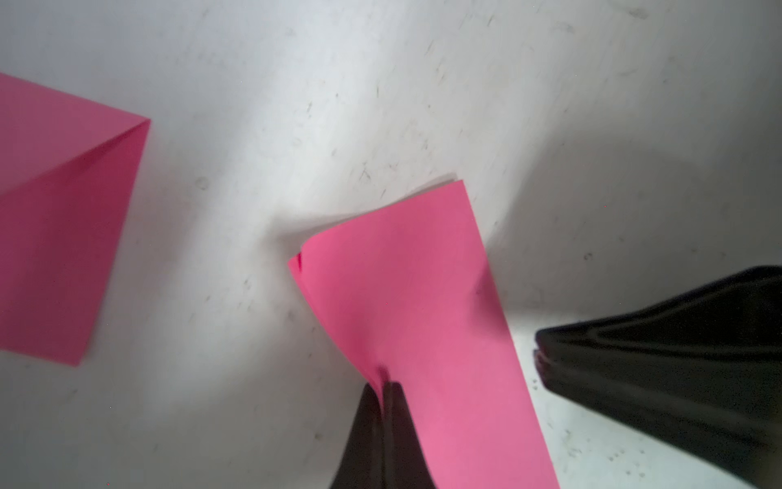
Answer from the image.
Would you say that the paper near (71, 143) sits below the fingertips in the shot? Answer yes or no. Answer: No
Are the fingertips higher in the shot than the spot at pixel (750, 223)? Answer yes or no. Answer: No
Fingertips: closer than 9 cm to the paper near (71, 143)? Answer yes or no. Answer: No
